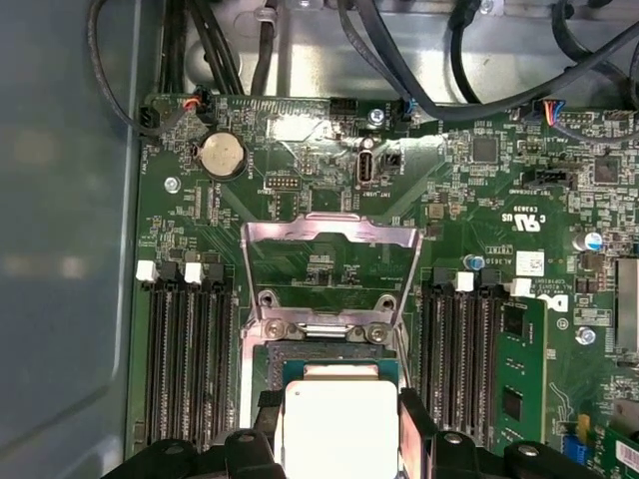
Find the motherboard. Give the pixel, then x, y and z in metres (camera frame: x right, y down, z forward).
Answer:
(479, 191), at (0.076, -0.025, 0.185)

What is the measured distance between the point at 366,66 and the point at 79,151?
13.9 centimetres

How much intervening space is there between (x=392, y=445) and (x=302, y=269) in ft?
0.266

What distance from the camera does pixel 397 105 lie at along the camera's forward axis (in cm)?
17.6

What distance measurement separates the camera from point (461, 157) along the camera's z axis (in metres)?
0.186

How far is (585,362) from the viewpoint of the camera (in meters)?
0.182

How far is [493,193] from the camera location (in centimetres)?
18.5

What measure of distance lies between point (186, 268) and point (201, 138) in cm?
6.1

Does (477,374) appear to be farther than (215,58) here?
No

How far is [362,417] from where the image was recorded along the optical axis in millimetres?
147

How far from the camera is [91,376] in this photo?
15.6 centimetres

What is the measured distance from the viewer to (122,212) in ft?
0.581

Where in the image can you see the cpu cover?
[329, 236]

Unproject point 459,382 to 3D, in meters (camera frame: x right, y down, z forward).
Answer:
(0.064, 0.063, 0.178)

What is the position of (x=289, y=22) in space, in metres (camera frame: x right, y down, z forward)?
(-0.015, -0.114, 0.203)

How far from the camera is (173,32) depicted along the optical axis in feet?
0.665

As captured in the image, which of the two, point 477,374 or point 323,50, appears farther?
point 323,50

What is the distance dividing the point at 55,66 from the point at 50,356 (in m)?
0.097
